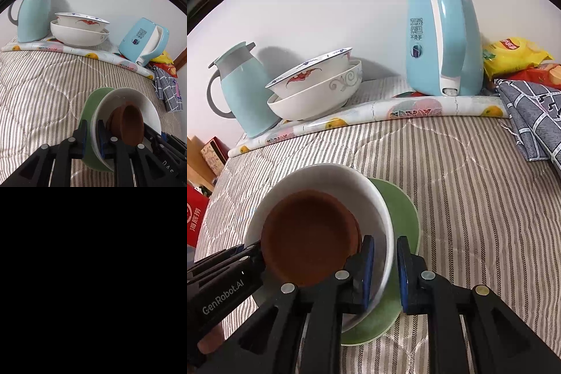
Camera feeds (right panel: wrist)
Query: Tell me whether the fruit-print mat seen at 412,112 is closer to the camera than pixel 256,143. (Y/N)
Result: Y
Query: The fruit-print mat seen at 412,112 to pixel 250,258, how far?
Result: 25.0 centimetres
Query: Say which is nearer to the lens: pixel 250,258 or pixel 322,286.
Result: pixel 322,286
